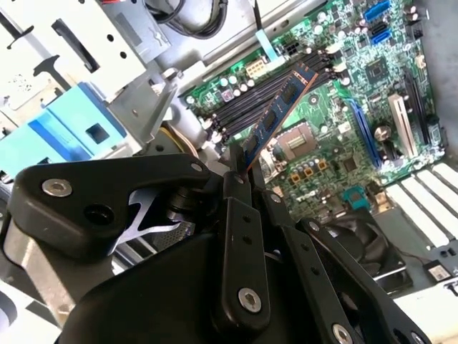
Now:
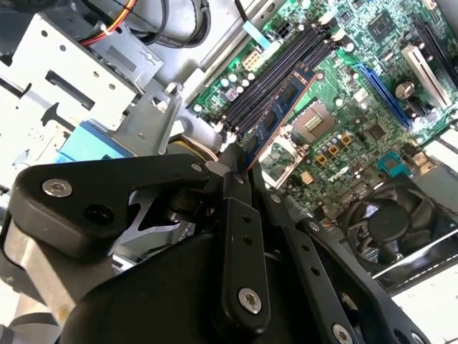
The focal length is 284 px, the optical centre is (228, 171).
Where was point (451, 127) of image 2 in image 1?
[412, 175]
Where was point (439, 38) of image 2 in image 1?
[420, 95]
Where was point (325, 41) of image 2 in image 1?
[326, 70]
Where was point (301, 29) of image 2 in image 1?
[308, 52]
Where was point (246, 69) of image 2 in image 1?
[248, 74]
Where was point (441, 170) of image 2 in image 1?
[396, 212]
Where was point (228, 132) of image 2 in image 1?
[215, 131]
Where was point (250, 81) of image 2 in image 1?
[248, 87]
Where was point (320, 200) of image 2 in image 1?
hidden
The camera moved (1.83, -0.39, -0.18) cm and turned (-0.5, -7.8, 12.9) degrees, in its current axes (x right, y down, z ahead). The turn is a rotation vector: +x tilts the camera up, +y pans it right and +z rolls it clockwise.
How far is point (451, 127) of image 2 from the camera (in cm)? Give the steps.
Same point in image 1: (412, 175)
Lens distortion: small
With the camera's turn undone = (412, 175) rotated by (0.5, 7.8, -12.9) degrees = (468, 123)
Parallax in x = 468 - 451 = 17 px
Pixels from centre = 468 - 228 = 240 px
Depth = (focal length × move right - pixels from centre × move ahead) / parallax = (284 × 1.83 - 240 × (-0.18)) / 17 = (519.72 - (-43.2)) / 17 = 562.92 / 17 = 33.1 cm
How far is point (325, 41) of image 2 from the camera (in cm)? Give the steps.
Same point in image 1: (326, 70)
Lens distortion: small
With the camera's turn undone = (326, 70) rotated by (0.5, 7.8, -12.9) degrees = (344, 37)
Parallax in x = 344 - 325 = 19 px
Pixels from centre = 344 - 228 = 116 px
Depth = (focal length × move right - pixels from centre × move ahead) / parallax = (284 × 1.83 - 116 × (-0.18)) / 19 = (519.72 - (-20.88)) / 19 = 540.6 / 19 = 28.5 cm
